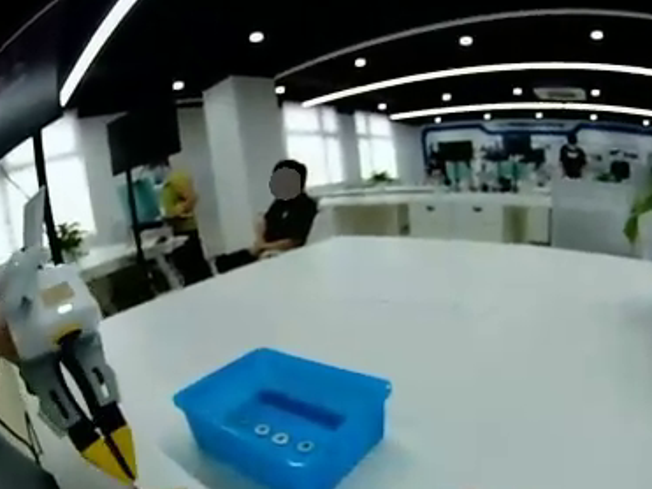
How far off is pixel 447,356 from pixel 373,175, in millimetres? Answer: 5907 mm
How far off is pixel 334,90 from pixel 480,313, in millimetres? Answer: 5721 mm
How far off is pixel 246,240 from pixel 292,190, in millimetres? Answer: 2257 mm
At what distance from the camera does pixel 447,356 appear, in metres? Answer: 0.434 m
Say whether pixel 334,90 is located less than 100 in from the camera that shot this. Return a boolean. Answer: False
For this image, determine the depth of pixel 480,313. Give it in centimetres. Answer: 55.3 cm
